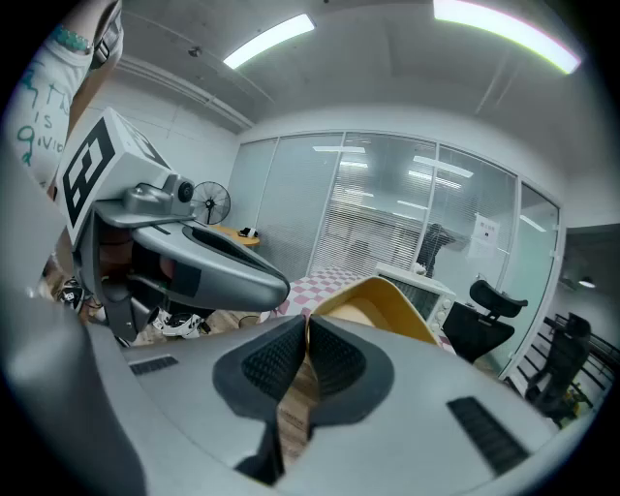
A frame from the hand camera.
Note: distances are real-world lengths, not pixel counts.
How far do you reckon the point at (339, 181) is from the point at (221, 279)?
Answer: About 176.4 cm
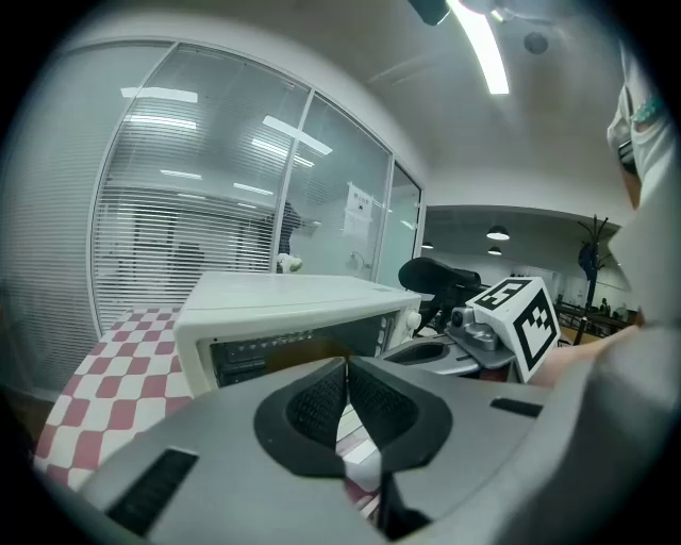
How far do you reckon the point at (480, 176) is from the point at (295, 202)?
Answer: About 247.9 cm
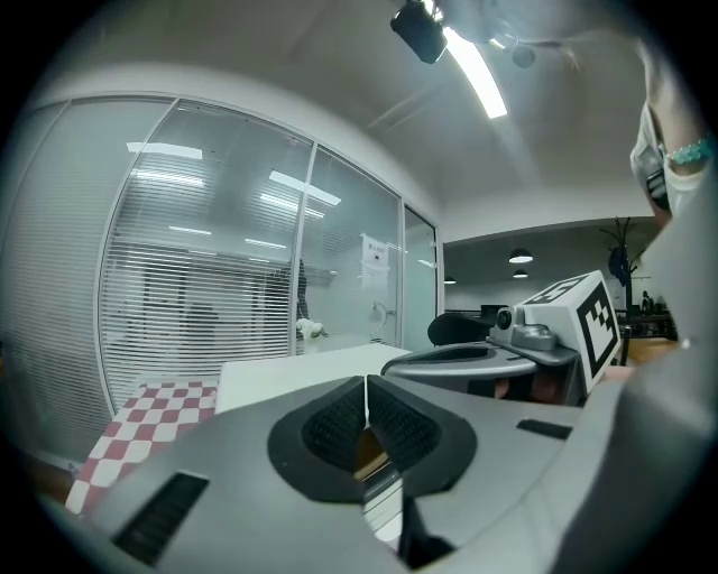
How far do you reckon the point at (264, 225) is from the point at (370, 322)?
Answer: About 104.3 cm
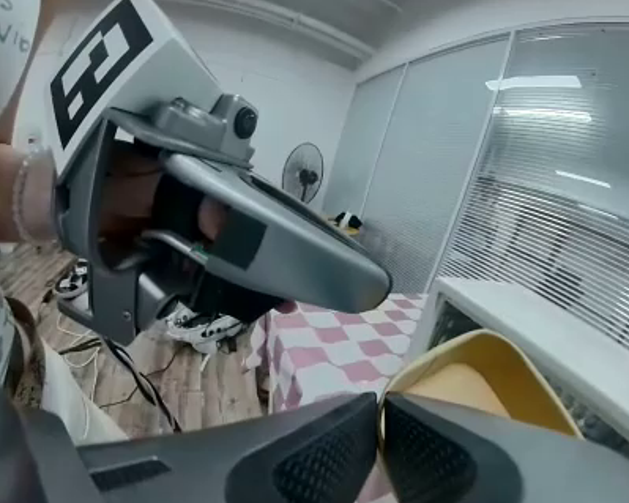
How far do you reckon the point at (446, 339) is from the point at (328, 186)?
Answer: About 299.1 cm
